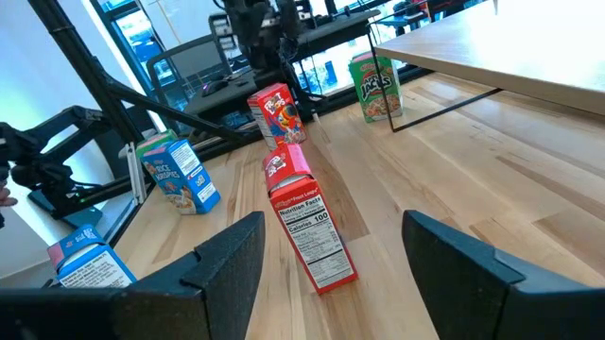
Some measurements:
**Fingertips: closer than 30 cm to the blue box @ column 171, row 161? True or false?**
false

**Compute the lateral displacement of the red box @ column 297, row 198 from the center of the fingertips. Use a full sentence.**
Measured left/right from the fingertips, the red box @ column 297, row 198 sits 2.0 cm left.

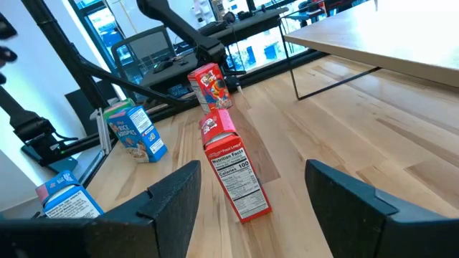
**Fingertips: closer than 21 cm to the blue box @ column 130, row 122? True or false?**
false

**Compute the lateral displacement of the red box @ column 225, row 150 from the center of the fingertips. Use a full sentence.**
Measured left/right from the fingertips, the red box @ column 225, row 150 sits 2.0 cm left.

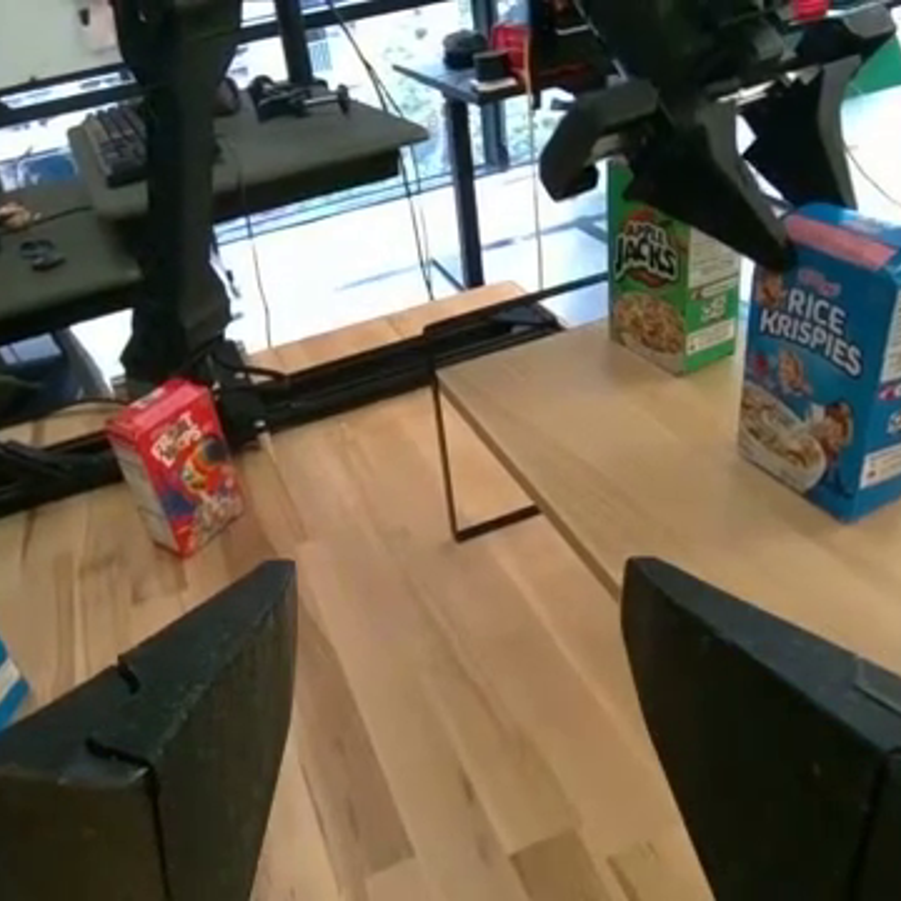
**Fingertips: closer than 40 cm to the blue cereal box @ column 859, row 311? True or false?**
true

